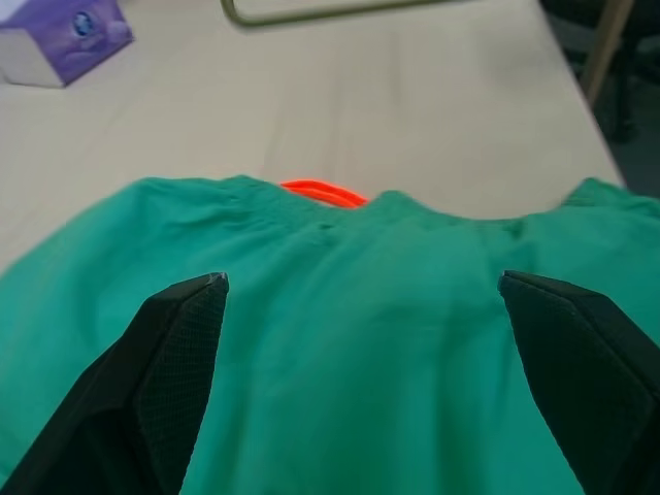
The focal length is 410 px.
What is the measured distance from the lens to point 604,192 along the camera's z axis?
0.212 metres

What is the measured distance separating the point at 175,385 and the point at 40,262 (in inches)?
7.30

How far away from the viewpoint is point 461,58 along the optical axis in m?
0.354

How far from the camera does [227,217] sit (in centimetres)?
22.0

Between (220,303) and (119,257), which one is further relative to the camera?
(119,257)

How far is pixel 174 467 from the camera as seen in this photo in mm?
70

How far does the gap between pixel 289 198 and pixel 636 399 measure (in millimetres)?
185

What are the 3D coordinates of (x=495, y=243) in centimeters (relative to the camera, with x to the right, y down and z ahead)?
(7.1, -0.2, 17.2)

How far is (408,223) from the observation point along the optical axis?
193 millimetres

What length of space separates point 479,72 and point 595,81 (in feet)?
1.915

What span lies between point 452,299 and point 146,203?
0.546 ft

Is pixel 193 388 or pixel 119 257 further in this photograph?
pixel 119 257

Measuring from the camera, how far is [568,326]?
2.93 inches

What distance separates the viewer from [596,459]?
0.069m

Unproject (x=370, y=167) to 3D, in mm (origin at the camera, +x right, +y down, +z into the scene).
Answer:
(29, -56, 279)

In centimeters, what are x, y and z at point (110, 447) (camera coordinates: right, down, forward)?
(-3.1, 2.9, 5.8)

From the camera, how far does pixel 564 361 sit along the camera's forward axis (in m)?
0.076

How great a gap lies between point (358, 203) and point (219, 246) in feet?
0.268

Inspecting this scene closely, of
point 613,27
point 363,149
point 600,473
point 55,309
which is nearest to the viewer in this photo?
point 600,473

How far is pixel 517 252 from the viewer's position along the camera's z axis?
0.164 metres

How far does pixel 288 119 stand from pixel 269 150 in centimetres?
4.1

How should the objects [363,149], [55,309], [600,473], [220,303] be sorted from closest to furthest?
[600,473] < [220,303] < [55,309] < [363,149]

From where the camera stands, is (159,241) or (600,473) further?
(159,241)
